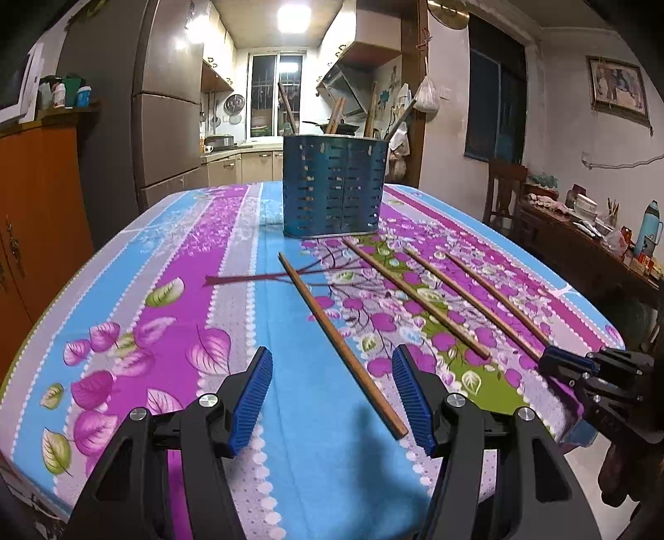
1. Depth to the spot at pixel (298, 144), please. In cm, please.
The spot at pixel (298, 144) sits about 28.1 centimetres away.
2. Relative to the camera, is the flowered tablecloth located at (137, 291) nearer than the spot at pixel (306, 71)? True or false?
true
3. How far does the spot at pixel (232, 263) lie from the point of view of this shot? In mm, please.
Around 278 millimetres.
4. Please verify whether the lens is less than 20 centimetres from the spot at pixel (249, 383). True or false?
true
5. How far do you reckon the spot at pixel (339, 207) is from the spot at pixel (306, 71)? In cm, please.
Estimated: 369.0 centimetres.
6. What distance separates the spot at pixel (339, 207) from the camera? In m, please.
About 0.336 metres from the camera.
